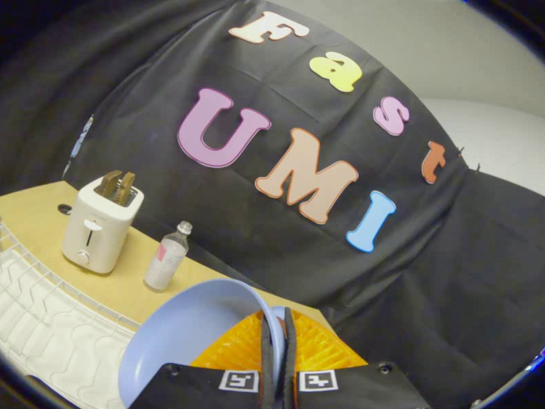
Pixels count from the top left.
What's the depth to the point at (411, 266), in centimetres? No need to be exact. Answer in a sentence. Along the camera's viewing axis, the point at (411, 266) is 105 centimetres out.
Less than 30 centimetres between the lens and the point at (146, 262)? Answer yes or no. no
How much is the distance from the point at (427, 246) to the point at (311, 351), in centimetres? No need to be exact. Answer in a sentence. The real-world distance between the point at (427, 246) and the point at (311, 351) is approximately 135 centimetres.
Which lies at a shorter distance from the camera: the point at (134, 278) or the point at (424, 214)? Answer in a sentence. Between the point at (134, 278) and the point at (424, 214), the one that comes first in depth is the point at (134, 278).
